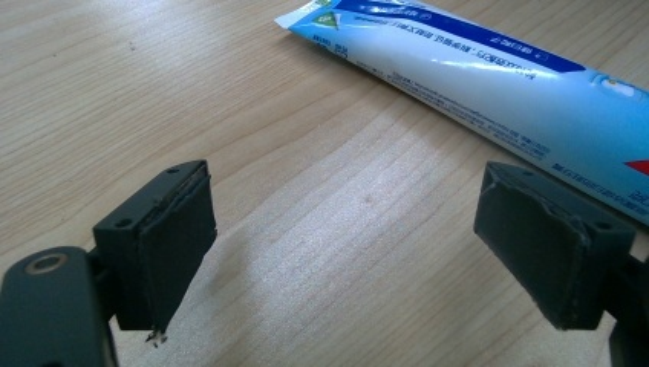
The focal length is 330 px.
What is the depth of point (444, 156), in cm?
13.7
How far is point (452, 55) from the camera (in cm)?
12.6
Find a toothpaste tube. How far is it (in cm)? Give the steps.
Location: (557, 110)
Edge pixels: (462, 122), (507, 36)
Size in pixels = √((507 − 462)² + (122 − 36)²) = 97 px
True size ≈ 3.6 cm
Depth = focal length × true size ÷ size in pixels = 330 × 3.6 ÷ 97 = 12.2 cm
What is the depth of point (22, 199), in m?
0.125
